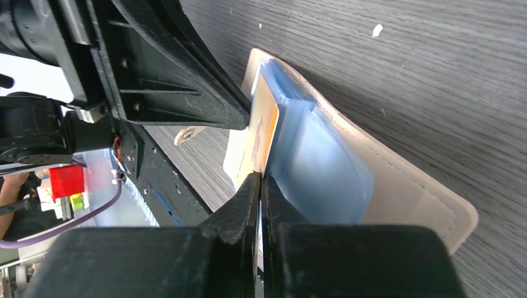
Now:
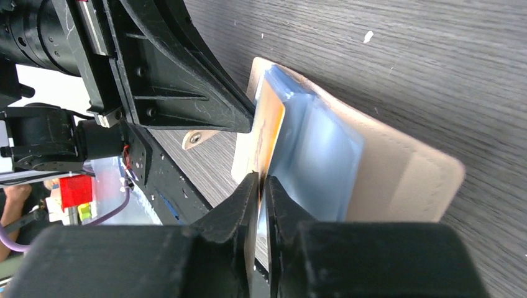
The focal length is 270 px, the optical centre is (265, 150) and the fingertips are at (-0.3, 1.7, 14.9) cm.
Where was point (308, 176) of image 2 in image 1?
[302, 180]
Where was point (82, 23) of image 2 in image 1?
[59, 8]
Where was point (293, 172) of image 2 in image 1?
[287, 174]
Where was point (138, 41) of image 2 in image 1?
[123, 29]
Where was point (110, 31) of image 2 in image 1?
[90, 18]
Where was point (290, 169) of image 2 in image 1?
[285, 171]
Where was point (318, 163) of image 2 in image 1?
[314, 170]
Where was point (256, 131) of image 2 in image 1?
[253, 129]
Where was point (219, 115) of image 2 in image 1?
[211, 111]
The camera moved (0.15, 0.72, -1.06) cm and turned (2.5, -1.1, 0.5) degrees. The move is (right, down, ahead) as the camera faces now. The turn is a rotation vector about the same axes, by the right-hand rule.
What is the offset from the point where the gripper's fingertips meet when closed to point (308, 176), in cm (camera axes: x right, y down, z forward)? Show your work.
Same point in image 1: (302, 180)
Lens distortion: small
With the camera's turn undone = (302, 180) rotated by (-2.5, 1.1, -0.5) degrees = (308, 192)
Parallax in y = 192 − 176 = 16 px
Pixels from centre = 192 − 150 = 42 px
Depth = (focal length × move down − pixels from centre × move ahead) / parallax = (270 × 0.72 − 42 × (-1.06)) / 16 = (194.4 − (-44.52)) / 16 = 238.92 / 16 = 14.9 cm
Right of the camera = (x − centre x) × depth / focal length = (308 − 265) × 14.9 / 270 = 2.4 cm
Down from the camera = (y − centre y) × depth / focal length = (176 − 150) × 14.9 / 270 = 1.4 cm
From the fingertips = (right, down, depth) − fingertips = (2.4, 1.4, 14.9) − (-0.3, 1.7, 14.9) = (2.7, -0.3, 0.0) cm
Between the fingers? maybe
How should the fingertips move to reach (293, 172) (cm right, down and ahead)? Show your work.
Same point in image 1: (287, 174)
Lens distortion: small
With the camera's turn undone = (287, 174) rotated by (-2.5, 1.1, -0.5) degrees = (293, 186)
Parallax in y = 186 − 172 = 14 px
Pixels from centre = 186 − 150 = 36 px
Depth = (focal length × move down − pixels from centre × move ahead) / parallax = (270 × 0.72 − 36 × (-1.06)) / 14 = (194.4 − (-38.16)) / 14 = 232.56 / 14 = 16.6 cm
Right of the camera = (x − centre x) × depth / focal length = (293 − 265) × 16.6 / 270 = 1.7 cm
Down from the camera = (y − centre y) × depth / focal length = (172 − 150) × 16.6 / 270 = 1.4 cm
From the fingertips = (right, down, depth) − fingertips = (1.7, 1.4, 16.6) − (-0.3, 1.7, 14.9) = (2.0, -0.3, 1.7) cm
Between the fingers? maybe
